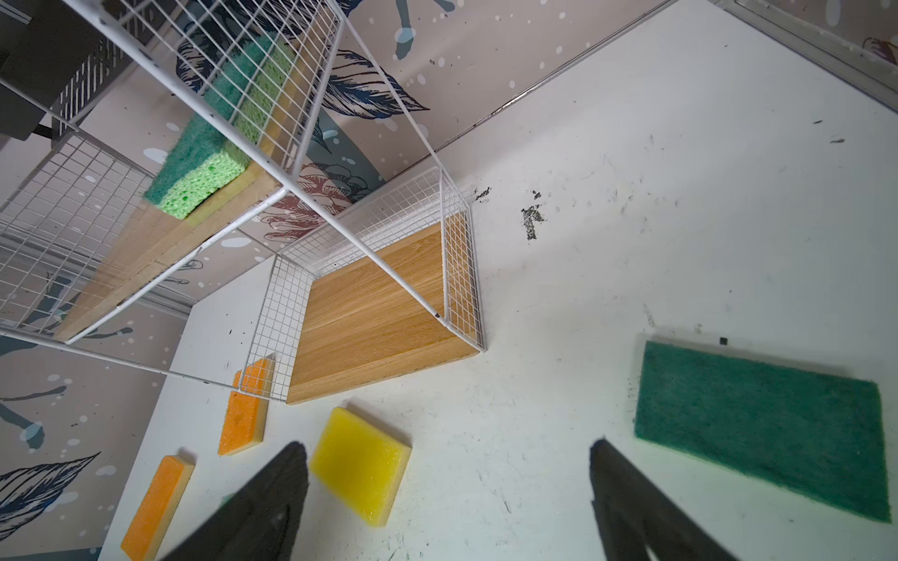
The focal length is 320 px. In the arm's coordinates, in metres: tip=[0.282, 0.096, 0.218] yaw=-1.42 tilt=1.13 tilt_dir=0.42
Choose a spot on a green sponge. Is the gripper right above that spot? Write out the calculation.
Green sponge: pixel (790, 425)
Spot straight below the gripper: (574, 484)
Offset right in the picture ≈ 0.135 m
Offset up in the picture ≈ 0.024 m
Picture right, in the arm's axes = (cos(yaw), sin(yaw)) = (cos(-1.42), sin(-1.42)) = (0.150, -0.989)
Picture up, in the arm's axes = (-sin(yaw), cos(yaw)) = (0.989, 0.150)
Move = offset right × picture right + offset up × picture up = 0.135 × (0.150, -0.989) + 0.024 × (0.989, 0.150) = (0.044, -0.130) m
New position = tip + move = (0.282, 0.096) + (0.044, -0.130) = (0.326, -0.034) m
Distance to move = √(0.044² + (-0.130)²) = 0.137 m
Lined up (within 0.02 m)? 0.137 ≥ 0.02, so no
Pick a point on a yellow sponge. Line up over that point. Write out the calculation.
Yellow sponge: pixel (360, 460)
Spot straight below the gripper: (574, 484)
Offset right in the picture ≈ -0.207 m
Offset up in the picture ≈ 0.024 m
Picture right, in the arm's axes = (cos(yaw), sin(yaw)) = (cos(-1.42), sin(-1.42)) = (0.150, -0.989)
Picture up, in the arm's axes = (-sin(yaw), cos(yaw)) = (0.989, 0.150)
Move = offset right × picture right + offset up × picture up = -0.207 × (0.150, -0.989) + 0.024 × (0.989, 0.150) = (-0.007, 0.208) m
New position = tip + move = (0.282, 0.096) + (-0.007, 0.208) = (0.275, 0.304) m
Distance to move = √((-0.007)² + 0.208²) = 0.208 m
Lined up before the move (within 0.02 m)? 0.208 ≥ 0.02, so no
